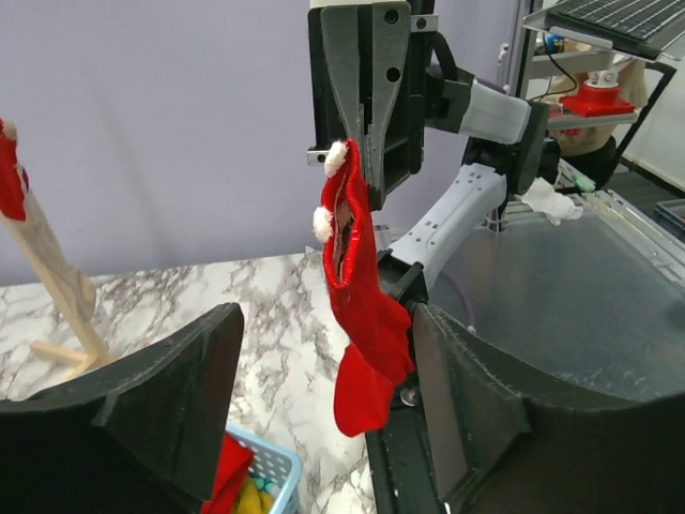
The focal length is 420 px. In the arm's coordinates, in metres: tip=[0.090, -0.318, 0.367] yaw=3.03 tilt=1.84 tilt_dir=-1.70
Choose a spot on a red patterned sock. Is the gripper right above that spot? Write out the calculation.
Red patterned sock: at (353, 256)
Spot straight below the gripper: below the picture
Offset right in the picture ≈ 0.010 m
Offset up in the picture ≈ 0.014 m
Picture right, in the arm's axes = (cos(yaw), sin(yaw)) = (cos(3.03), sin(3.03)) = (-0.994, 0.111)
Picture up, in the arm's axes = (-sin(yaw), cos(yaw)) = (-0.111, -0.994)
Move = offset right · picture right + offset up · picture up = 0.010 · (-0.994, 0.111) + 0.014 · (-0.111, -0.994) = (-0.011, -0.013) m
Target = tip + move = (0.090, -0.318) + (-0.011, -0.013) = (0.079, -0.331) m
Distance to move = √((-0.011)² + (-0.013)²) = 0.017 m
Lined up (within 0.02 m)? 0.017 < 0.02, so yes
